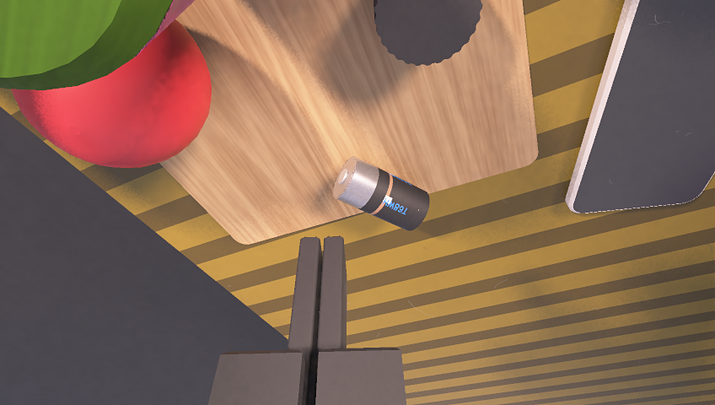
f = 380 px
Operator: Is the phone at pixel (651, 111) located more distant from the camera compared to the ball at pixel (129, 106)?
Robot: Yes.
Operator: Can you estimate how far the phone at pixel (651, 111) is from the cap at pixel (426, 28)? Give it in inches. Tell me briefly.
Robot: 5.0 inches
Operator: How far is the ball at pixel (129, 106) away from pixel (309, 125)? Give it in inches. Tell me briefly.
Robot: Straight line: 3.6 inches.
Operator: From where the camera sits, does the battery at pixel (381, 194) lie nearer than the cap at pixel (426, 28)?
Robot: No.
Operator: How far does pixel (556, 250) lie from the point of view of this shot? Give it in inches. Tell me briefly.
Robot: 10.7 inches from the camera.
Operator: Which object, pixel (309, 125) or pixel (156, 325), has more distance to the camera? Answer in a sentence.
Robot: Pixel (156, 325) sits farther back.
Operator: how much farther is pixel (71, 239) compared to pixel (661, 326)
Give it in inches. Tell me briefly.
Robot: Roughly 43.9 inches.
